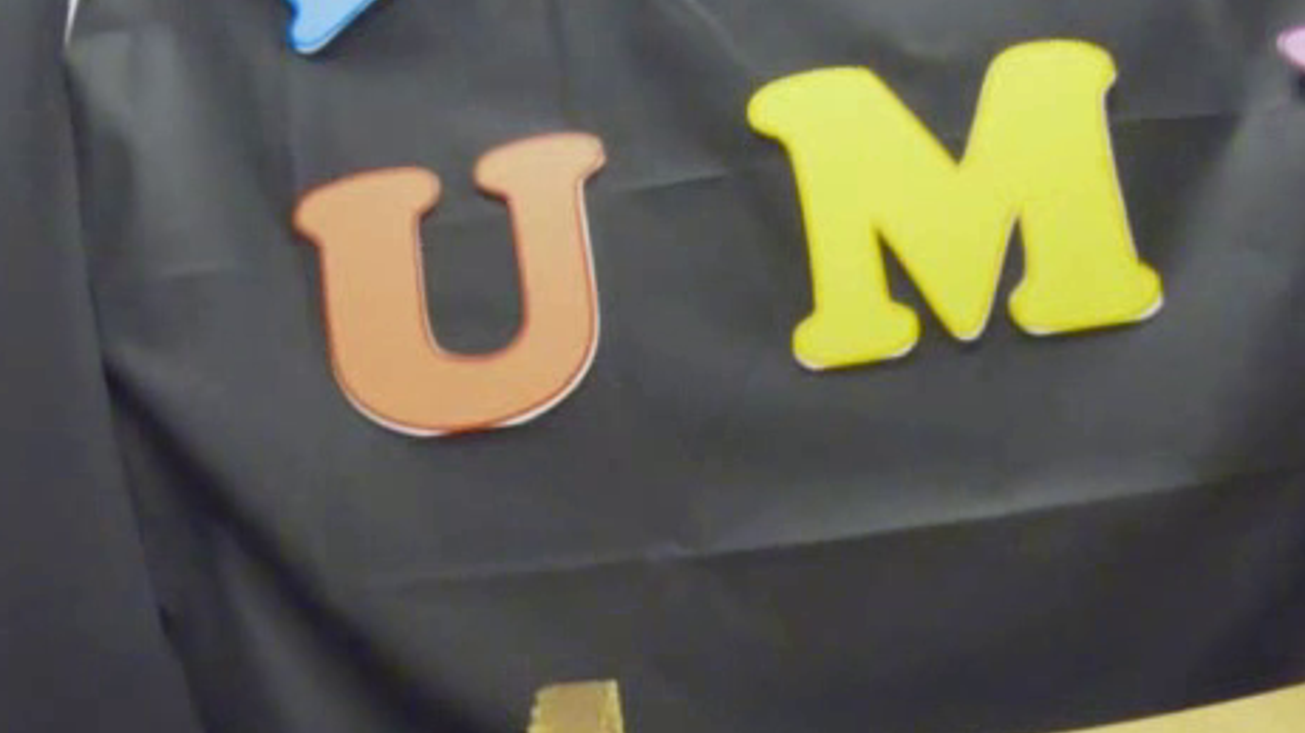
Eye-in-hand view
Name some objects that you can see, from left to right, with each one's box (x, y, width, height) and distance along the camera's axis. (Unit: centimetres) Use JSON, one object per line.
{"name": "orange letter", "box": [294, 133, 312, 303], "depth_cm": 89.8}
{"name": "yellow letter", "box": [747, 40, 414, 328], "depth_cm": 76.6}

